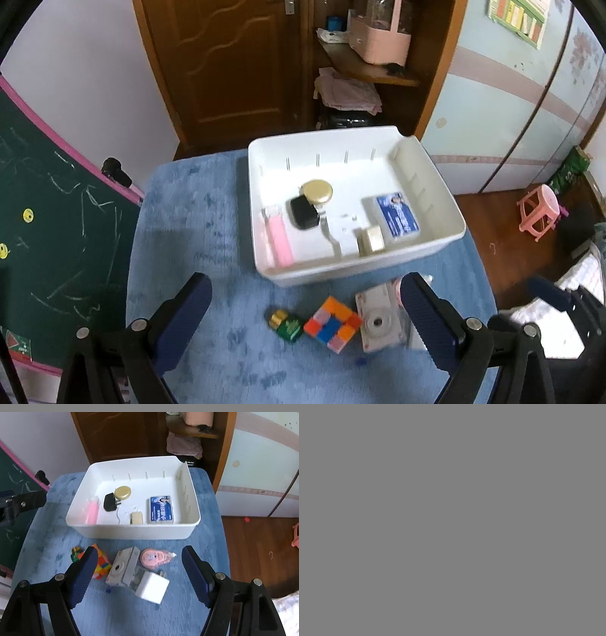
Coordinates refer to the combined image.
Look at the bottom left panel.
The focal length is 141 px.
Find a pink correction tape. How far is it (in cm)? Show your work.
Pixel: (155, 557)
Edges: (156, 569), (159, 549)
Apparent size = √((159 − 156)² + (569 − 549)²) = 20 px
Actual size ≈ 4.3 cm
Distance = focal length × actual size / apparent size = 141 × 4.3 / 20 = 30.3 cm
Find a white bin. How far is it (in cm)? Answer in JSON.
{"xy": [79, 525], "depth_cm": 29.8}
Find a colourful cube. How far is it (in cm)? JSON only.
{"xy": [102, 564], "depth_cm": 26.5}
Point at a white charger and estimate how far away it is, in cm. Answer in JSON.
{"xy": [152, 588], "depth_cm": 23.7}
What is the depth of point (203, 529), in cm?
33.7
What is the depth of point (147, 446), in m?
1.309
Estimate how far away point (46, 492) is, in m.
0.643
